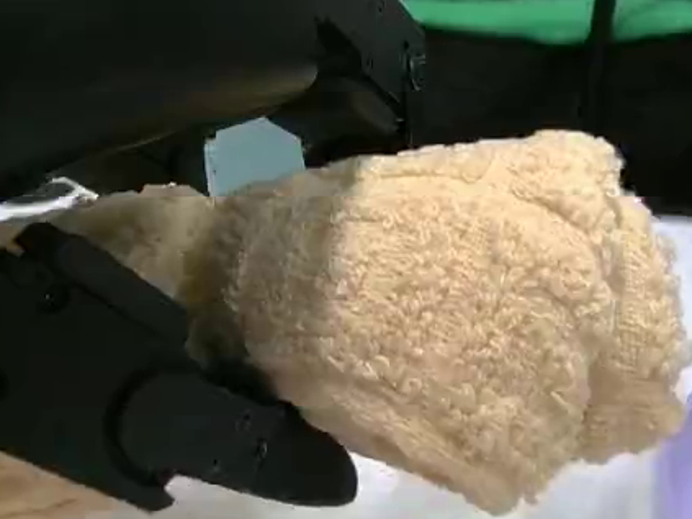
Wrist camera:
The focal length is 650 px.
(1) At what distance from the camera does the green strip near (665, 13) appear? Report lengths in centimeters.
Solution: 74.2 centimeters.
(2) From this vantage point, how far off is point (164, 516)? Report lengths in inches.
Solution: 7.9 inches.
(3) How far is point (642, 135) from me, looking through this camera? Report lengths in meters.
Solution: 0.769 meters.
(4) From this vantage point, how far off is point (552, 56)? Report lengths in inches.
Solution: 30.6 inches.
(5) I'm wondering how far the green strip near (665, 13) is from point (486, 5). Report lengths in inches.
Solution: 8.8 inches.
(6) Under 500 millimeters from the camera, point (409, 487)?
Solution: Yes.
